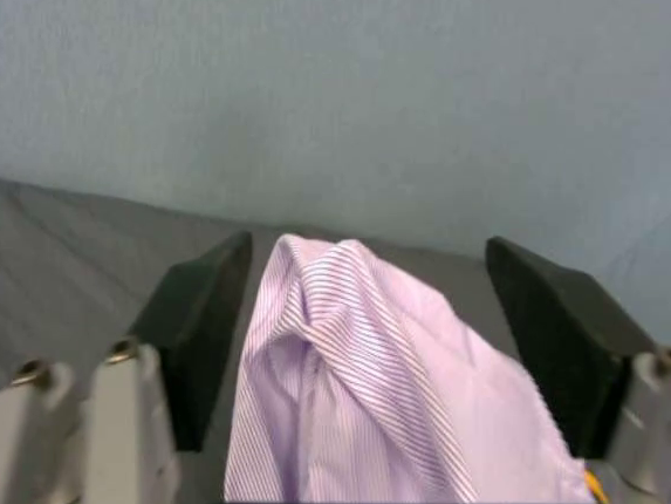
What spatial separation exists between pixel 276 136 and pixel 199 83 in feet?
0.244

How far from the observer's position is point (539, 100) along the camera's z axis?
0.362 meters

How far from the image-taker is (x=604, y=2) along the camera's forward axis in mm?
308

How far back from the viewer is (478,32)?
0.311 m

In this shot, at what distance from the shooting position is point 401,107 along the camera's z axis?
34.8 cm

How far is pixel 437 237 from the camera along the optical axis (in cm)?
47.5

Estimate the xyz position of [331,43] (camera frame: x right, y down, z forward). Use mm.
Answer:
(-2, -124, 302)

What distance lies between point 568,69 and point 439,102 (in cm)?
12.0

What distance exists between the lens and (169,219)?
378 millimetres

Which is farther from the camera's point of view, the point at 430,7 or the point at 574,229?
the point at 574,229

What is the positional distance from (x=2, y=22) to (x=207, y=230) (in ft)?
0.625

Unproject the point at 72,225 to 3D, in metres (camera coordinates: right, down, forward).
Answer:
(-0.235, -0.018, 0.338)

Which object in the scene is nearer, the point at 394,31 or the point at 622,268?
the point at 394,31

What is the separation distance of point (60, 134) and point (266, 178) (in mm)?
176

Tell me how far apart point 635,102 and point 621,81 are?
37 mm

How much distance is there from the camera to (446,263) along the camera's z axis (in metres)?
0.453

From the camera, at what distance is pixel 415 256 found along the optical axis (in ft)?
1.448

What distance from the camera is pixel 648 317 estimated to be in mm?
478

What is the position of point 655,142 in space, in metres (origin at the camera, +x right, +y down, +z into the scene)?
(0.361, -0.093, 0.420)

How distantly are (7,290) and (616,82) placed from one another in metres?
0.550
